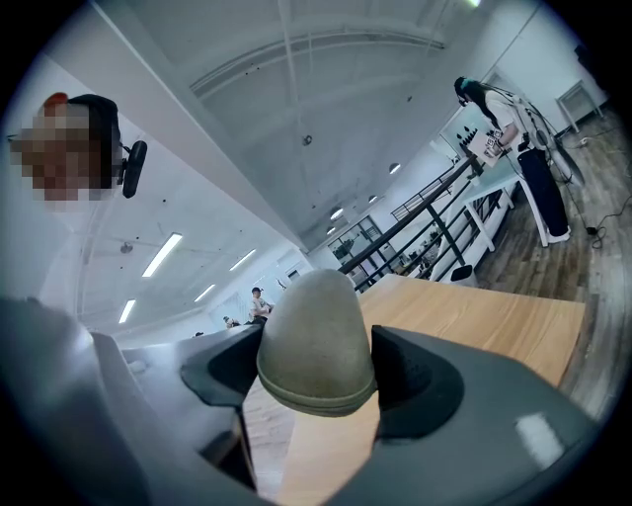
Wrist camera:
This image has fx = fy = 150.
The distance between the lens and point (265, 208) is 1.87 m.
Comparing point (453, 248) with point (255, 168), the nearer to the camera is point (453, 248).
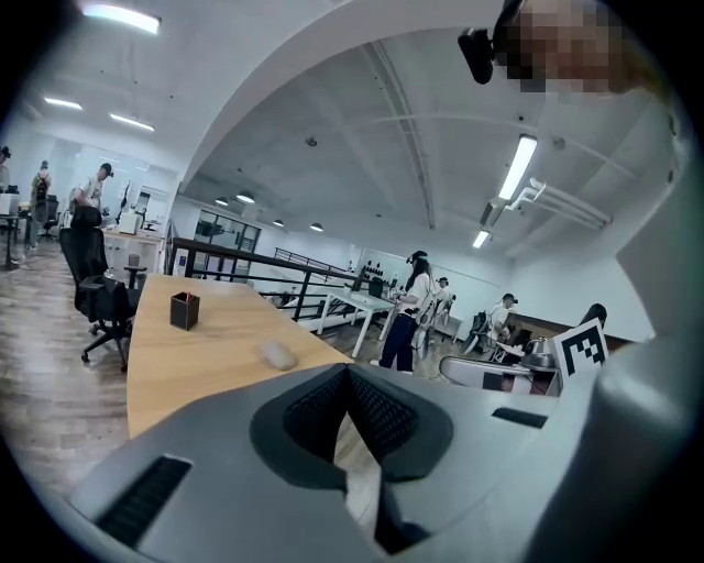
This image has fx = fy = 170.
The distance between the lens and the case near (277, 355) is 0.54 m.
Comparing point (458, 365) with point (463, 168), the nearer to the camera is point (458, 365).
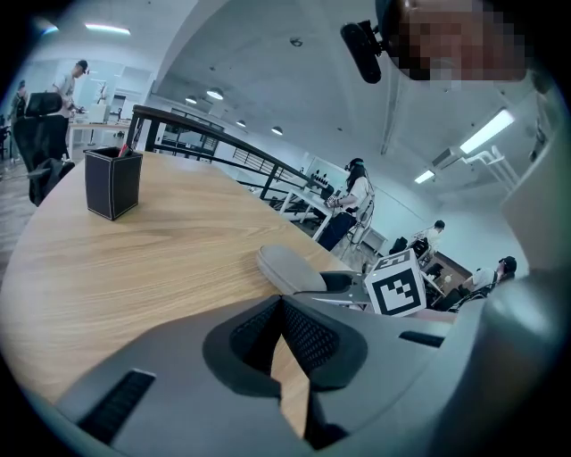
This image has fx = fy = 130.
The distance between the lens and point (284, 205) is 2.17 m.
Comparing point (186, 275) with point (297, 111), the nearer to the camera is point (186, 275).
